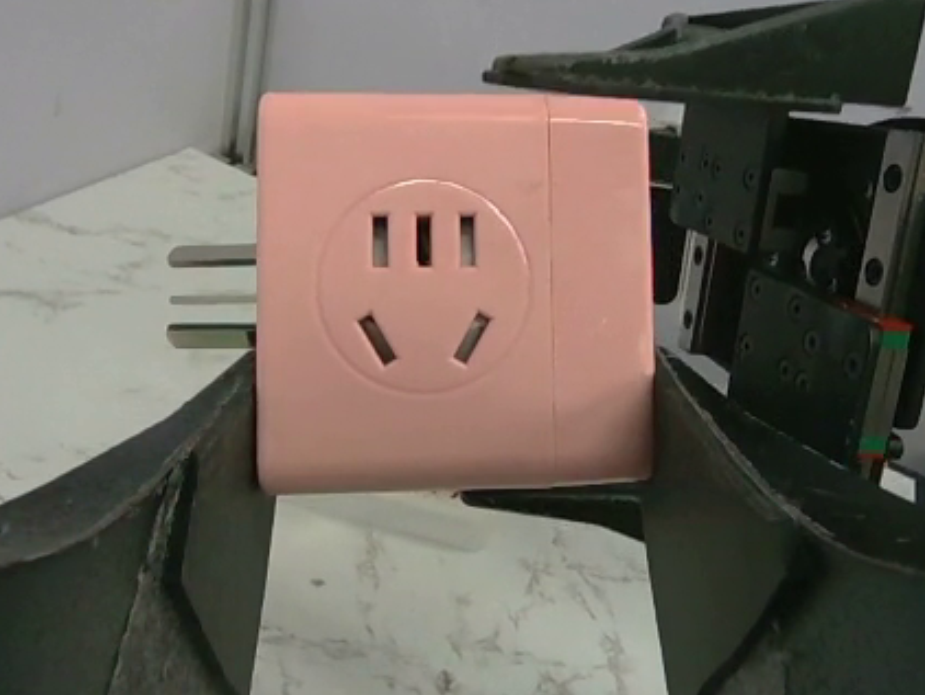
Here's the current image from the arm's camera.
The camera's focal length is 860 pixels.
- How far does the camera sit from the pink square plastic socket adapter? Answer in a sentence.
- The pink square plastic socket adapter sits about 12.4 centimetres away.
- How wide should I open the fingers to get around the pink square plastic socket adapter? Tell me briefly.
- Something like 5.6 centimetres.
